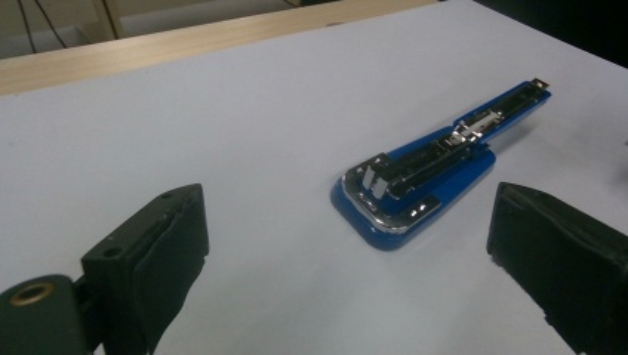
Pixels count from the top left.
> Going by depth from the camera, is the point at [419, 64] the nearer one relative to the stapler located at [436, 167]?
a. No
b. Yes
a
> Which of the point at [442, 210] or the point at [419, 120] is the shorter distance from the camera?
a. the point at [442, 210]
b. the point at [419, 120]
a
> Depth order question: does the point at [228, 230] come after the point at [597, 200] going away from the camera?
a. No
b. Yes
a
> The point at [142, 175] closer than 10in to the lens?
a. No
b. Yes
b
> How much distance separates the camera from the point at [526, 302]?
a. 2in
b. 4in
c. 7in
c
> Say how far the stapler located at [436, 167] is from the point at [228, 230].
a. 5in
b. 11in
a
> How far would I have to move to get from the point at [526, 302] to the point at [597, 200] in a straight line?
a. 11in
b. 2in
c. 5in
c
